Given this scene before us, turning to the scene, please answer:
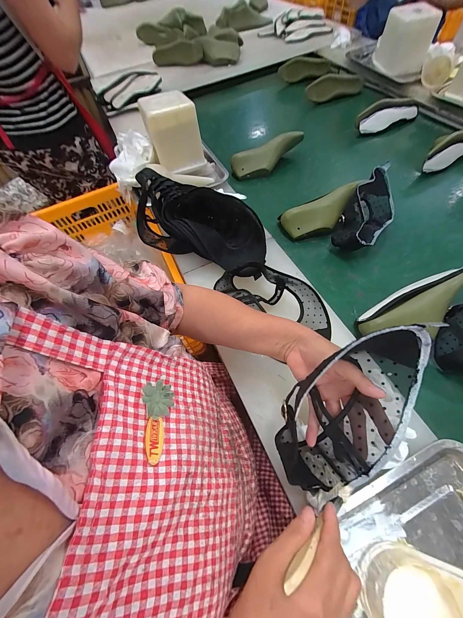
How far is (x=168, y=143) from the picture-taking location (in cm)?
76.0

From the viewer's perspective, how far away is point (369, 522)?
0.341m

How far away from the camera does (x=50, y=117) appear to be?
87.1 cm

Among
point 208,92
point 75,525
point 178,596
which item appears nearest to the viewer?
point 75,525

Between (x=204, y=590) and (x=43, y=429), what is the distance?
0.200 m

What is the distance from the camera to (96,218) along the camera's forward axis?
96.7 centimetres

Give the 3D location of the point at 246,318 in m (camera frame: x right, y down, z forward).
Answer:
(0.023, 0.015, 0.373)

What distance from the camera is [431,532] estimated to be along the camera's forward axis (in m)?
0.331

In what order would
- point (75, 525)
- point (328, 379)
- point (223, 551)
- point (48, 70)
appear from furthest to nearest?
point (48, 70) → point (328, 379) → point (223, 551) → point (75, 525)

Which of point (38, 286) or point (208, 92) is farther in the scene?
point (208, 92)

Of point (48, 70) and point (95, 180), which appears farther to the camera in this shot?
point (95, 180)

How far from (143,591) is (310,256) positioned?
650mm

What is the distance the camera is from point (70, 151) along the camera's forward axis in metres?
0.973

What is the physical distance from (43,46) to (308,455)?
126.9 cm

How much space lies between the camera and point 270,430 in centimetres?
40.7

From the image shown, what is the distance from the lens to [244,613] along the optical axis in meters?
0.223

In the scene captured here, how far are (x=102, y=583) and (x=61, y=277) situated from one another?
22.6cm

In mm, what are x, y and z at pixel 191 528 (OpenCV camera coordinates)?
(-37, 205, 231)

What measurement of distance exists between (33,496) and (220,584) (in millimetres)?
192

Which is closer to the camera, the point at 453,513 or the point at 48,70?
the point at 453,513

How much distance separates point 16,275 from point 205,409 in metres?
0.223

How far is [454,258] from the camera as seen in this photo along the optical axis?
59.6 centimetres

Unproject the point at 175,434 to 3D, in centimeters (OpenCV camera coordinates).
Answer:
(-5.7, 12.7, 25.2)
